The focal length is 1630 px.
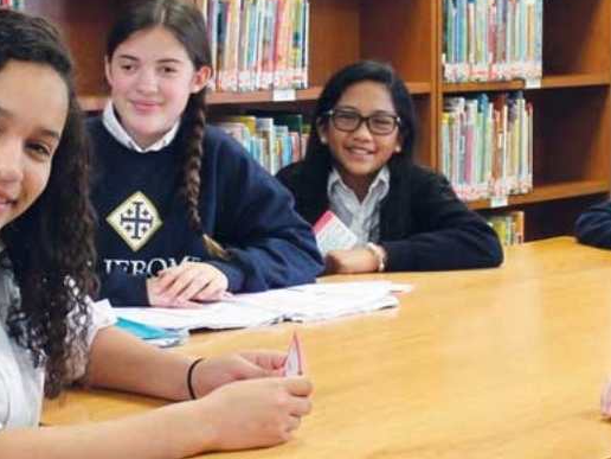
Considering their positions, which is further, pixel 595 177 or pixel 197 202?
pixel 595 177

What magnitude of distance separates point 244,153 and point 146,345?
98 centimetres

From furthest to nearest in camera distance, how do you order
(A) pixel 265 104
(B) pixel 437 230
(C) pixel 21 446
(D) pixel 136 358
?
1. (A) pixel 265 104
2. (B) pixel 437 230
3. (D) pixel 136 358
4. (C) pixel 21 446

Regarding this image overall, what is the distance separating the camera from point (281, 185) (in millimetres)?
3111

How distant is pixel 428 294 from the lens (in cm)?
281

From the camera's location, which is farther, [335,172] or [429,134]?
[429,134]

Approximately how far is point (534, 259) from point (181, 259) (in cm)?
75

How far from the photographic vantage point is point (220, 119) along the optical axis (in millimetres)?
4287

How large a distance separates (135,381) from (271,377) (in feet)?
0.79

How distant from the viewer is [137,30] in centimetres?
298

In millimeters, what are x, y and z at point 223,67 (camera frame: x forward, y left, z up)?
(4109, 204, 404)

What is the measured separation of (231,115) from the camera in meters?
4.37

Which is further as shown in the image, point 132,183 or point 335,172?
point 335,172

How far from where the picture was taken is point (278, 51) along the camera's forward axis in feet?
14.0

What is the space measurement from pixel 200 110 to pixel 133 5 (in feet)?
0.77

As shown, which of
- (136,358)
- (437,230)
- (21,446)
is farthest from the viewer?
(437,230)

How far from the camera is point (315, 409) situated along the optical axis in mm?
1922

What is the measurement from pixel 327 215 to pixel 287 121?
1029 mm

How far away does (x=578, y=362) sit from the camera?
217 centimetres

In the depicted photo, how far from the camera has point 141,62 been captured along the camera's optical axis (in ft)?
9.65

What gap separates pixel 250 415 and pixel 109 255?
4.02 ft

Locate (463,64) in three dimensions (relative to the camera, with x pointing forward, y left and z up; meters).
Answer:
(4.71, -0.46, 0.48)

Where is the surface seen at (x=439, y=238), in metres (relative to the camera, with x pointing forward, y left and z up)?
(3.22, -0.27, -0.02)
